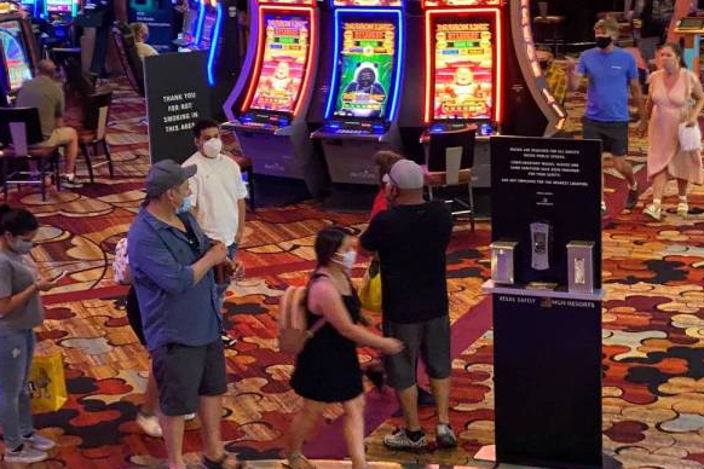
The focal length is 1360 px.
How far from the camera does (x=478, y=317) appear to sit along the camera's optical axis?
26.3ft

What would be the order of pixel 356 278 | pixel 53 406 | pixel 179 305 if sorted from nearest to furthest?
pixel 179 305, pixel 53 406, pixel 356 278

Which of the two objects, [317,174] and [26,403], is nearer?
[26,403]

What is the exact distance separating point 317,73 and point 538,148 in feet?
17.5

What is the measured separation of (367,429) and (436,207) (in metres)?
1.20

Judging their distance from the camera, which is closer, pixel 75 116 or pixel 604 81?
pixel 604 81

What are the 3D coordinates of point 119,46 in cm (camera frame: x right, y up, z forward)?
(-280, 226, 1640)

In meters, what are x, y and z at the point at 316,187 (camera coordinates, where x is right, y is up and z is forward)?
(-0.29, 0.38, 11.18)

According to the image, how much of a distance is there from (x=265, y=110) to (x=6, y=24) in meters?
3.16

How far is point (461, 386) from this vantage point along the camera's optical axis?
694cm

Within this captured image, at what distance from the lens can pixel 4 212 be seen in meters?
6.00

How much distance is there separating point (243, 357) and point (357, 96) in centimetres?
364

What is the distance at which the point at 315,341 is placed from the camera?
5.56 m

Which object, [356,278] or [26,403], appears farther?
[356,278]

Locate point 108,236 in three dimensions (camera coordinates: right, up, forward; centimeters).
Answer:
(-183, -1, 1022)

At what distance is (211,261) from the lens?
18.0ft

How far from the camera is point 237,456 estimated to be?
20.3 ft

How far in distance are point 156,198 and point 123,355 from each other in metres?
2.28

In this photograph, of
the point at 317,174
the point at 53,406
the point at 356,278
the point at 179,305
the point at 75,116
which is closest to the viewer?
the point at 179,305

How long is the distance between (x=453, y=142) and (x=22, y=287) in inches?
175

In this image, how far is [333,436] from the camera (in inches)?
252

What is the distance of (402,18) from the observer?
10.4 meters

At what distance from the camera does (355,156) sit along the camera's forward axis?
10.6 metres
